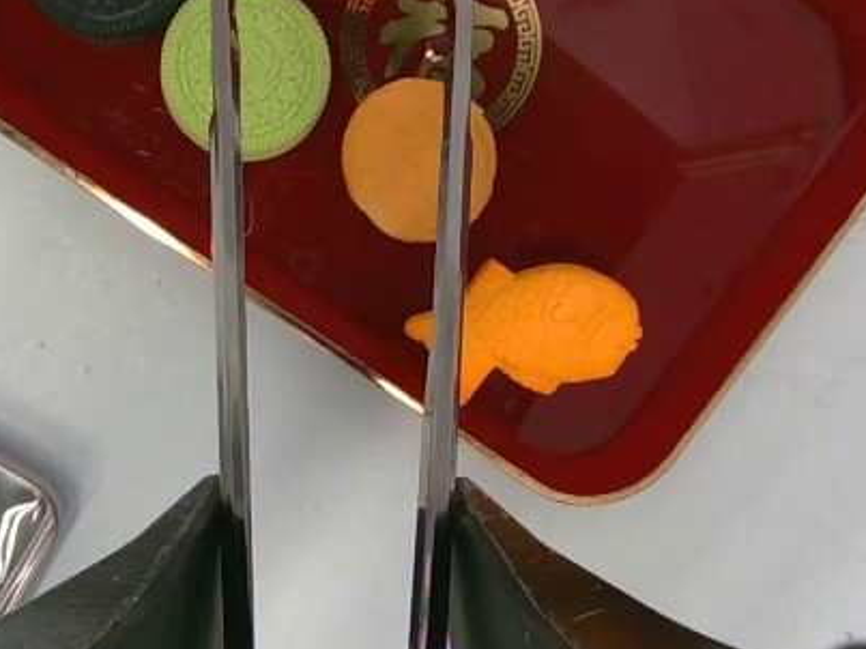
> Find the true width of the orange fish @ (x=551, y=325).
48 millimeters
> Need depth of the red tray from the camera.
232 millimeters
